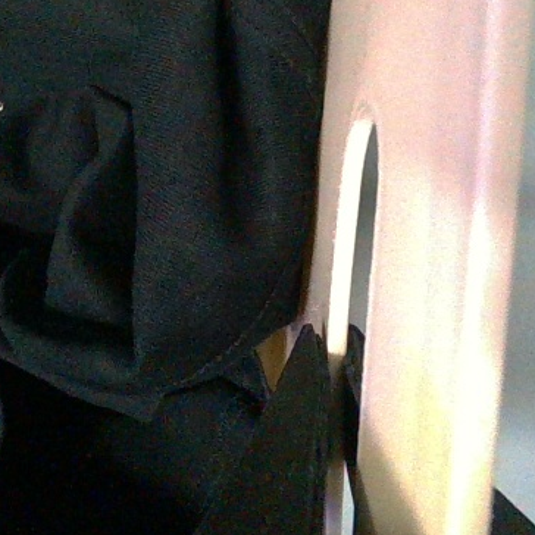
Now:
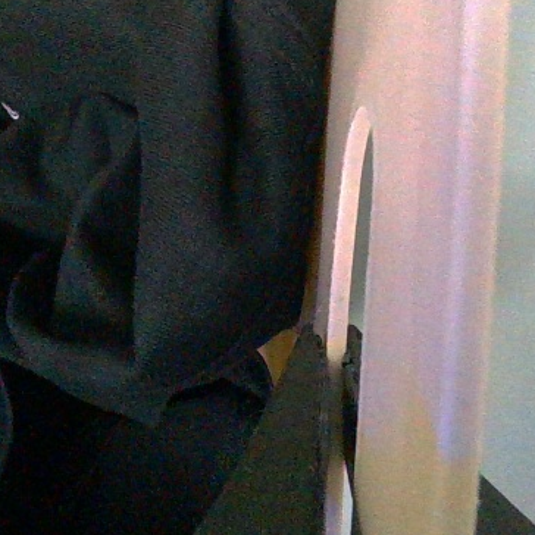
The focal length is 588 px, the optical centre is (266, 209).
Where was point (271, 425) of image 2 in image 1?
on the gripper
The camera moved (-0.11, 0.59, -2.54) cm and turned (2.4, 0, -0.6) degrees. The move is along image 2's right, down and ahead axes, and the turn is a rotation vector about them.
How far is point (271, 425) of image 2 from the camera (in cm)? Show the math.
In image 1: it moves with the camera, so can't triangulate
Estimated depth ≈ 7.3 cm
